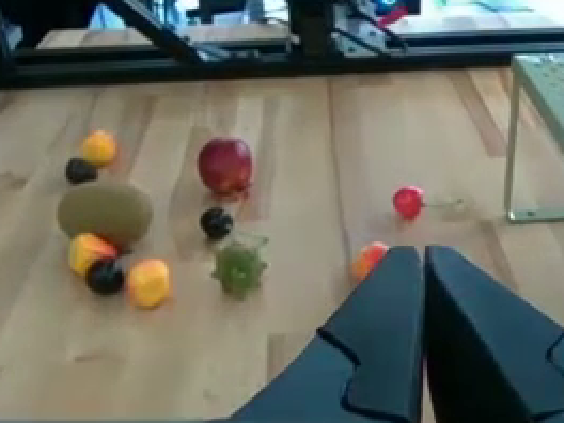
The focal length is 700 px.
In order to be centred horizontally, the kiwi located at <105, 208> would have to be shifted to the right.
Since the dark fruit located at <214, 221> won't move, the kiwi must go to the right in the image to meet it.
